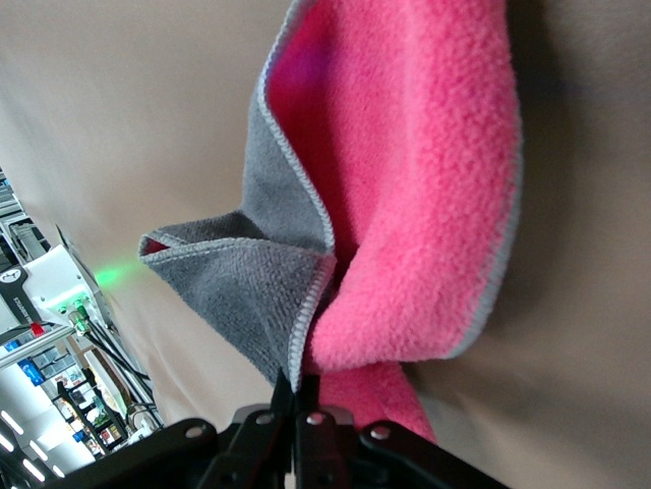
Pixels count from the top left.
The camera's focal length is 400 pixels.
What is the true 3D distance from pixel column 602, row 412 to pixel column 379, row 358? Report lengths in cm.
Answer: Approximately 7 cm.
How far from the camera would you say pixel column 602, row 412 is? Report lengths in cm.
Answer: Approximately 12 cm.
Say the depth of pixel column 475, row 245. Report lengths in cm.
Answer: Approximately 10 cm.
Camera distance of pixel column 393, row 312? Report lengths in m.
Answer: Approximately 0.11 m.
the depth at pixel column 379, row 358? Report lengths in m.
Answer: Approximately 0.12 m.
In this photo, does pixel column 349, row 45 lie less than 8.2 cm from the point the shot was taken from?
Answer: No.
